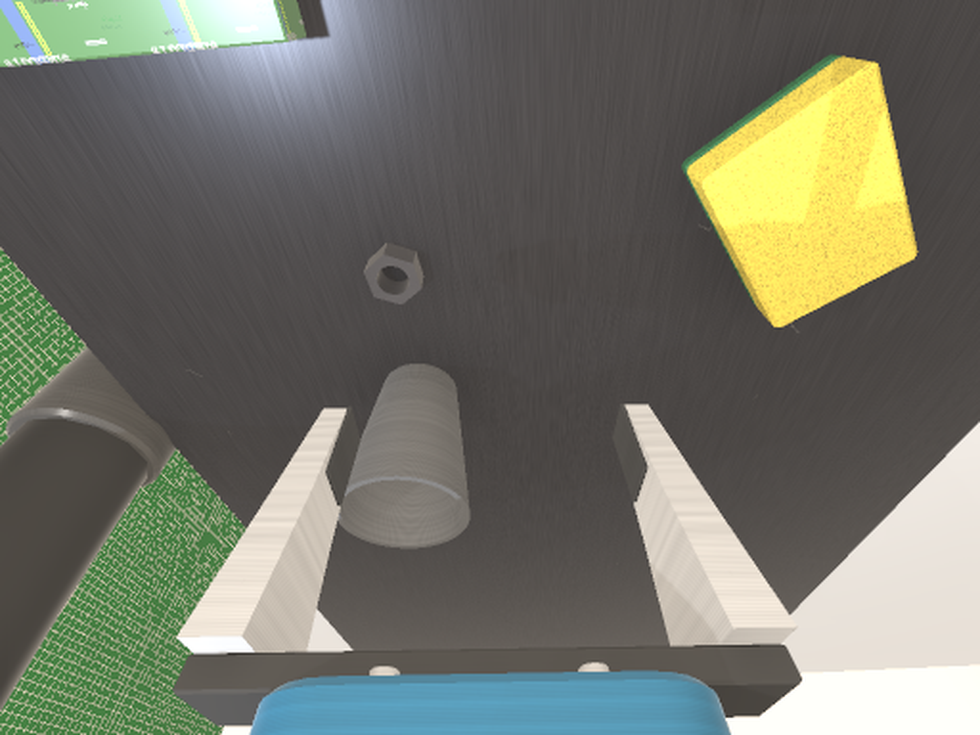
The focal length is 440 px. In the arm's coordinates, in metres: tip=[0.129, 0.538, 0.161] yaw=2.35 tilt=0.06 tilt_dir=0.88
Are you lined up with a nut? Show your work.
Nut: at (387, 284)
Spot straight below the gripper: (483, 246)
Error right in the picture: about -0.052 m
Error up in the picture: about -0.018 m
Picture right, in the arm's axes = (cos(yaw), sin(yaw)) = (cos(2.35), sin(2.35)) = (-0.703, 0.711)
Picture up, in the arm's axes = (-sin(yaw), cos(yaw)) = (-0.711, -0.703)
Move = error right * picture right + error up * picture up = -0.052 * (-0.703, 0.711) + (-0.018) * (-0.711, -0.703) = (0.049, -0.024) m
Goal = tip + move = (0.129, 0.538) + (0.049, -0.024) = (0.178, 0.514) m
Length of the move = sqrt(0.049^2 + (-0.024)^2) = 0.055 m
Lined up (within 0.02 m)? 0.055 >= 0.02, so no
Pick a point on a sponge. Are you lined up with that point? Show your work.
Sponge: at (808, 190)
Spot straight below the gripper: (483, 246)
Error right in the picture: about 0.136 m
Error up in the picture: about 0.035 m
Picture right, in the arm's axes = (cos(yaw), sin(yaw)) = (cos(2.35), sin(2.35)) = (-0.703, 0.711)
Picture up, in the arm's axes = (-sin(yaw), cos(yaw)) = (-0.711, -0.703)
Move = error right * picture right + error up * picture up = 0.136 * (-0.703, 0.711) + 0.035 * (-0.711, -0.703) = (-0.120, 0.072) m
Goal = tip + move = (0.129, 0.538) + (-0.120, 0.072) = (0.009, 0.610) m
Length of the move = sqrt((-0.120)^2 + 0.072^2) = 0.140 m
Lined up (within 0.02 m)? 0.140 >= 0.02, so no
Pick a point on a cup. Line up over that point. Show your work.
Cup: at (416, 452)
Spot straight below the gripper: (483, 246)
Error right in the picture: about -0.035 m
Error up in the picture: about -0.072 m
Picture right, in the arm's axes = (cos(yaw), sin(yaw)) = (cos(2.35), sin(2.35)) = (-0.703, 0.711)
Picture up, in the arm's axes = (-sin(yaw), cos(yaw)) = (-0.711, -0.703)
Move = error right * picture right + error up * picture up = -0.035 * (-0.703, 0.711) + (-0.072) * (-0.711, -0.703) = (0.076, 0.026) m
Goal = tip + move = (0.129, 0.538) + (0.076, 0.026) = (0.205, 0.564) m
Length of the move = sqrt(0.076^2 + 0.026^2) = 0.080 m
Lined up already (within 0.02 m)? 0.080 >= 0.02, so no
